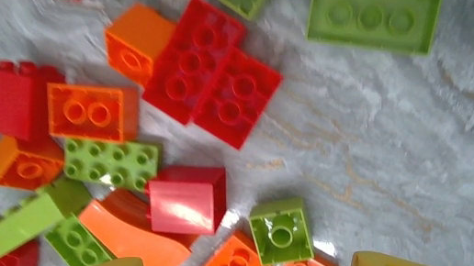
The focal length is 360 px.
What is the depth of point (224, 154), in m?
0.225
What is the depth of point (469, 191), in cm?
20.4
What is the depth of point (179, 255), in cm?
20.9
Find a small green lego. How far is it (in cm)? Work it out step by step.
Location: (279, 231)
Edges: (274, 201), (287, 262)
Span in the image = √((287 − 274)² + (262 − 201)²) = 62 px
Physical span ≈ 3.6 cm
Distance from the camera = focal length × physical span ÷ span in the image = 360 × 3.6 ÷ 62 = 20.9 cm
